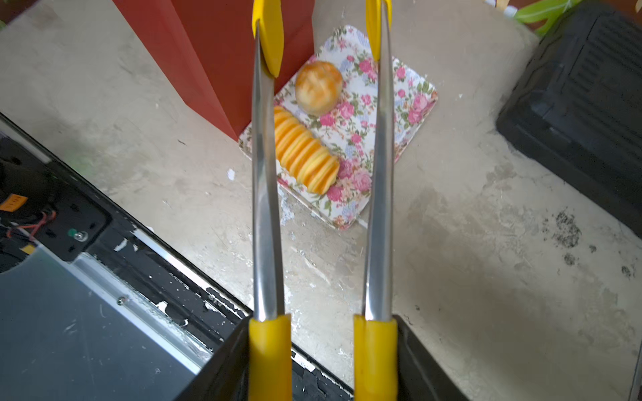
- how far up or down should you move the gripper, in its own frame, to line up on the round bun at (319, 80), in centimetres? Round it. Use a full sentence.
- The up/down offset of the round bun at (319, 80) from the tool axis, in the gripper frame, is 9cm up.
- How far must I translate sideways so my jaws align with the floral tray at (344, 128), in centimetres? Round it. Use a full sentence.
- Lining my fingers up with the floral tray at (344, 128) takes a sideways move of 4cm to the right.
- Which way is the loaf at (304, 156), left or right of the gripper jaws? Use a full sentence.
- To reach the loaf at (304, 156), the hand has to go left.
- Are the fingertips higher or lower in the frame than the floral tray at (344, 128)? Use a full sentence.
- In the frame, the fingertips appear lower than the floral tray at (344, 128).
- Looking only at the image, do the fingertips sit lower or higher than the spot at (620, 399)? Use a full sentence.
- In the image, the fingertips appear higher than the spot at (620, 399).
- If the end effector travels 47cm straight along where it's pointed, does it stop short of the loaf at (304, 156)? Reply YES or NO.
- NO
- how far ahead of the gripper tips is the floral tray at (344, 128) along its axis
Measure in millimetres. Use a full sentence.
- Moving straight along its axis, the tool tip reaches the level of the floral tray at (344, 128) after 323mm.
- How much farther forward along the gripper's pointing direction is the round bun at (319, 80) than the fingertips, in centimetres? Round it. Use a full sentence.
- Ignoring sideways offset, the round bun at (319, 80) is ahead of the fingertips along the gripper's pointing direction by 31cm.
